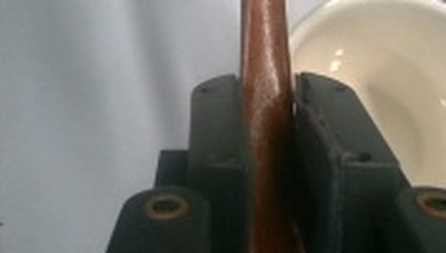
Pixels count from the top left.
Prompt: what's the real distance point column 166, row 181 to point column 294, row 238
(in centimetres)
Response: About 2.4 cm.

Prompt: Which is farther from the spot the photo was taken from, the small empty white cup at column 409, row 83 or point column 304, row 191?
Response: The small empty white cup at column 409, row 83 is deeper.

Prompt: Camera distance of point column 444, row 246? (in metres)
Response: 0.062 m from the camera.

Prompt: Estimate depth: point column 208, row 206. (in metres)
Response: 0.070 m.

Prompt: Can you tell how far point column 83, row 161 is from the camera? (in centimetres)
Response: The camera is 21.6 cm from point column 83, row 161.

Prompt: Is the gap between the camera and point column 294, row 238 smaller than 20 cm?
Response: yes

